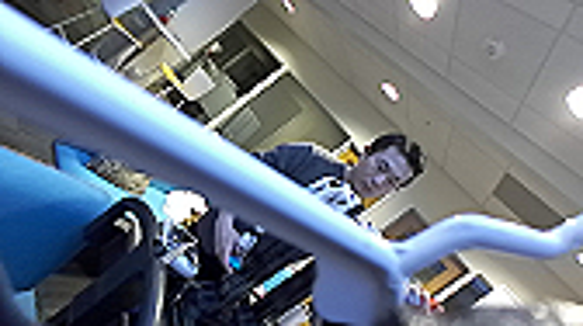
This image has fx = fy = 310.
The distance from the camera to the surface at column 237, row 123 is 441.8 centimetres.
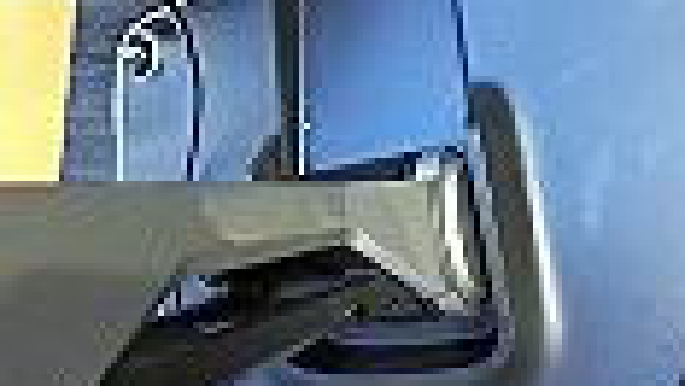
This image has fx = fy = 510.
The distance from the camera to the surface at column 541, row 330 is 37.8 centimetres.
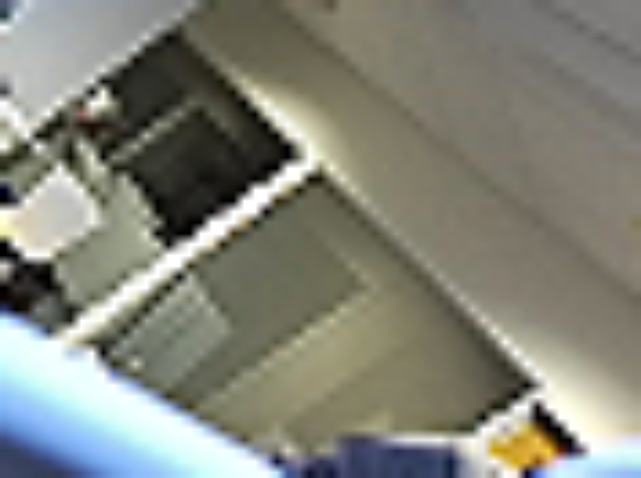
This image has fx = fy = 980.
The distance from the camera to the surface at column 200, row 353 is 456.3 centimetres.
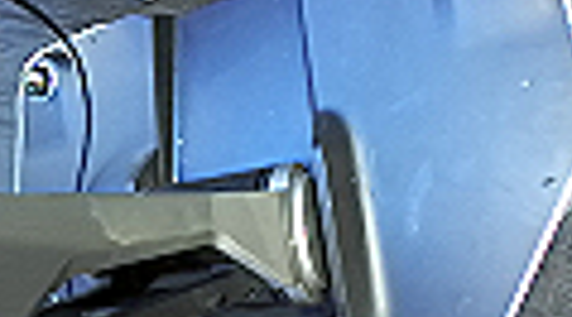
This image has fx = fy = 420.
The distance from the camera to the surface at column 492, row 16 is 40.2 centimetres.
